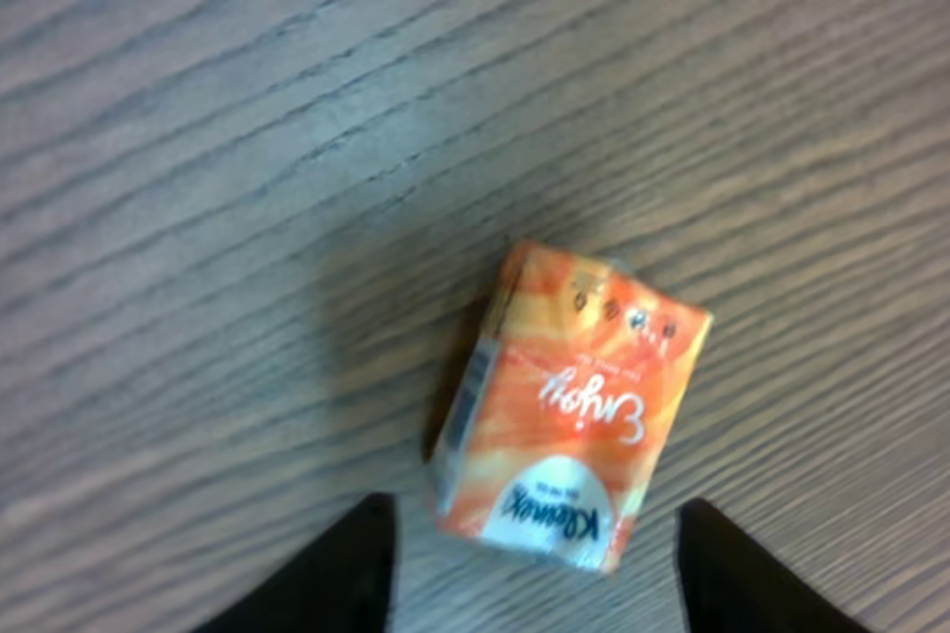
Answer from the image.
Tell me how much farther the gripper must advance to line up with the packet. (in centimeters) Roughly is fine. 5
